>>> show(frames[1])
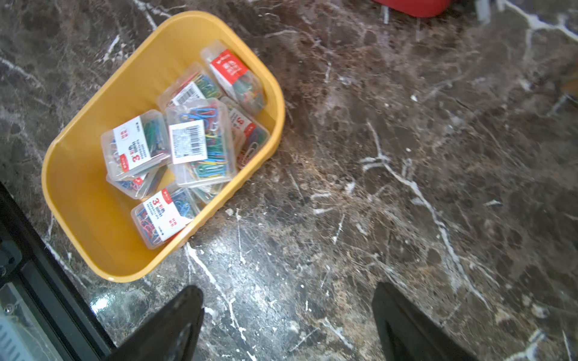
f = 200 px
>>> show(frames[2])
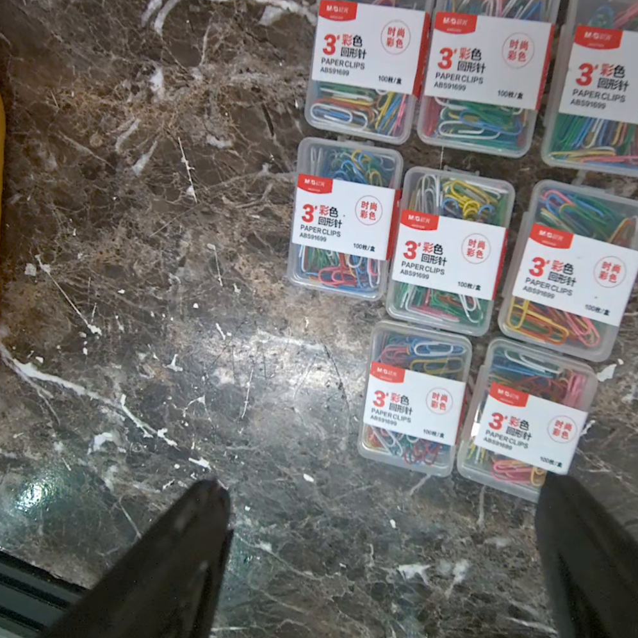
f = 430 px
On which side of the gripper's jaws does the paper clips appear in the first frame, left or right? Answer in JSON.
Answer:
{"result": "left"}
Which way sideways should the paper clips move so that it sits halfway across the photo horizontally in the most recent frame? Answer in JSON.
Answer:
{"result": "left"}
